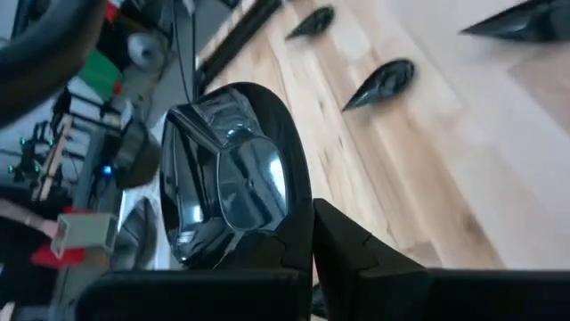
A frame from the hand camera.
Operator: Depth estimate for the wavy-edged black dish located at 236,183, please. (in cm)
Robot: 14.1
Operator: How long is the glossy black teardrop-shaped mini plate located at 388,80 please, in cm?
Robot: 8.4
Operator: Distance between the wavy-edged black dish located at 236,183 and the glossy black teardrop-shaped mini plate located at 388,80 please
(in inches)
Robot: 11.0
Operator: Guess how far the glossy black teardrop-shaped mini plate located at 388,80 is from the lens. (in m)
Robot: 0.351
